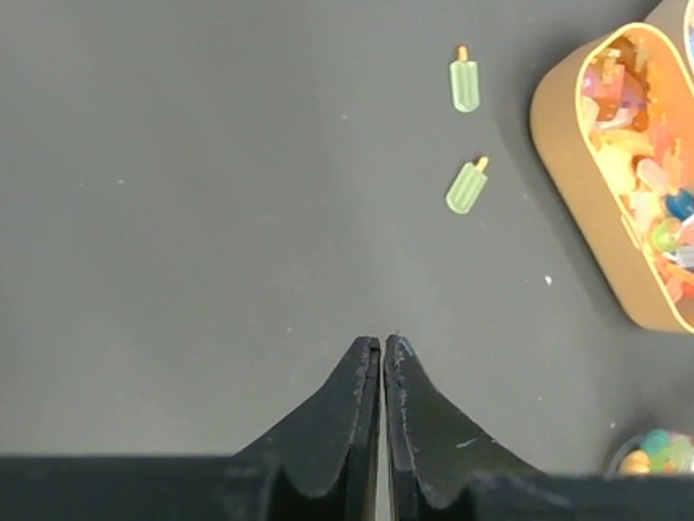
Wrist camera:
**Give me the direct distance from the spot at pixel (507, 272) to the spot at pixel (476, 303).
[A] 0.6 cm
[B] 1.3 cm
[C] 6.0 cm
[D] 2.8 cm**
D

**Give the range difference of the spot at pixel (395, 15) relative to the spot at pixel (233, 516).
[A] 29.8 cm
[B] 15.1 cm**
A

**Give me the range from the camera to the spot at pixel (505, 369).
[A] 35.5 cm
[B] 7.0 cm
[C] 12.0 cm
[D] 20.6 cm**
A

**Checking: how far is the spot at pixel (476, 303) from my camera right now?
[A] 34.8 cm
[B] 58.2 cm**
A

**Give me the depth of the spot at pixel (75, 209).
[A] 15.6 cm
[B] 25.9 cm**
B

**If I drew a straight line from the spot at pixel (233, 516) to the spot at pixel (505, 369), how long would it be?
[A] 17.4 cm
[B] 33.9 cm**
B

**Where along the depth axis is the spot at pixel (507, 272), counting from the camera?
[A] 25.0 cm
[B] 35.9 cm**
B

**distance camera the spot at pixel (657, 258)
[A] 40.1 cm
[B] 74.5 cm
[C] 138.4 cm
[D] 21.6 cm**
A

